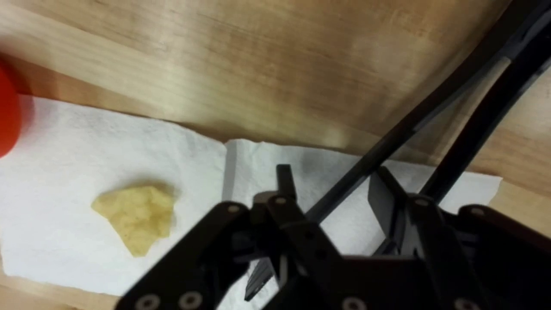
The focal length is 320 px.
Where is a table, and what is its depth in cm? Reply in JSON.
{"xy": [258, 77], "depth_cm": 16.4}
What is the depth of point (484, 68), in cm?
14.4
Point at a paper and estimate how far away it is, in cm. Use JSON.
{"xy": [198, 181], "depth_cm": 19.1}
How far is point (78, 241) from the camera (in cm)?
22.0
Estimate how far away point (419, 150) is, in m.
0.172
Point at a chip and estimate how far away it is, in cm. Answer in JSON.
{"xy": [139, 217], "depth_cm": 19.7}
